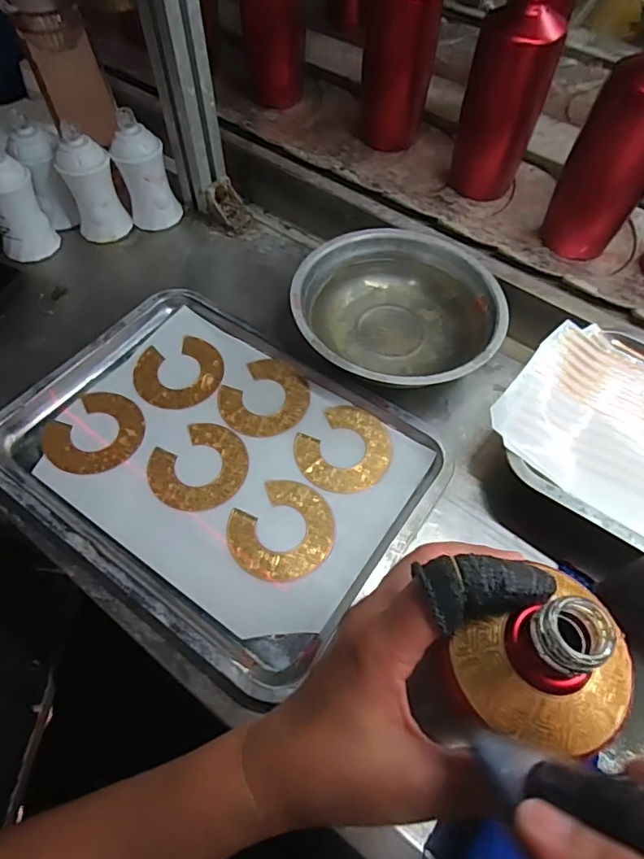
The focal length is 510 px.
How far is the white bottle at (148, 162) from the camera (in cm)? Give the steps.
Endpoints: (121, 108), (162, 230)
Actual size ~ 14.5 cm
Size in pixels = sqrt((162 - 121)**2 + (230 - 108)**2) = 129 px
Depth = focal length * actual size / size in pixels = 510 * 14.5 / 129 = 57.3 cm
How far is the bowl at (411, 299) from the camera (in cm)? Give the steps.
Endpoints: (290, 309), (508, 309)
Actual size ~ 21.1 cm
Size in pixels = 508 - 290 = 218 px
Depth = focal length * actual size / size in pixels = 510 * 21.1 / 218 = 49.4 cm
